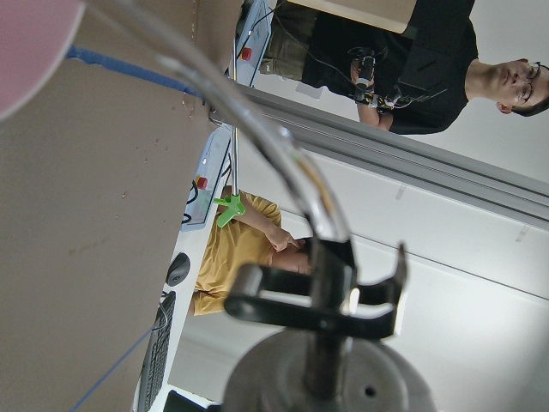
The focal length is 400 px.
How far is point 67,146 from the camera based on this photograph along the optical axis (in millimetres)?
301

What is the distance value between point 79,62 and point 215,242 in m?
1.30

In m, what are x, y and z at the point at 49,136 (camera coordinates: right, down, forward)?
(-0.159, -0.048, 0.279)

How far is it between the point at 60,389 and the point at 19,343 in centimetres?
13.4

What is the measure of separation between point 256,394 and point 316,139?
0.44 meters

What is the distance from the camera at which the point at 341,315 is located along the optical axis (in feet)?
0.55

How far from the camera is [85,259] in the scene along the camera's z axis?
38.6 centimetres

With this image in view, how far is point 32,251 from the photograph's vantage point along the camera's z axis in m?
0.30

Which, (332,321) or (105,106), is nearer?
(332,321)

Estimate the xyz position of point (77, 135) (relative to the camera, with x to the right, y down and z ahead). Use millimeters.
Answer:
(-154, -54, 310)

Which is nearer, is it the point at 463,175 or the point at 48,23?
the point at 48,23

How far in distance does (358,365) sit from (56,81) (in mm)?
258

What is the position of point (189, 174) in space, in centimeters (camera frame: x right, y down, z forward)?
(-13.2, -4.6, 60.7)

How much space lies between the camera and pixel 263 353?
191 mm

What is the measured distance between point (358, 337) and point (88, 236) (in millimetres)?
300

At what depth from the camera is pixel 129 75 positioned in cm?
35.4

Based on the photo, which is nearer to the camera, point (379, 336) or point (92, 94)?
point (379, 336)

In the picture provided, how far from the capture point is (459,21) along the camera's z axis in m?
1.11

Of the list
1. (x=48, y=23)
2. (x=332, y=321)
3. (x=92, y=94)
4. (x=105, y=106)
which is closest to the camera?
(x=48, y=23)

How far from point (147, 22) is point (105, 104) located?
78 mm

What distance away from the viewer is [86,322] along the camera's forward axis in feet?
1.42

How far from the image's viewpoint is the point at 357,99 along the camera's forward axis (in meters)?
1.31

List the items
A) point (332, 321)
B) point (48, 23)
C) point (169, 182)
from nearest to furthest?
point (48, 23) < point (332, 321) < point (169, 182)
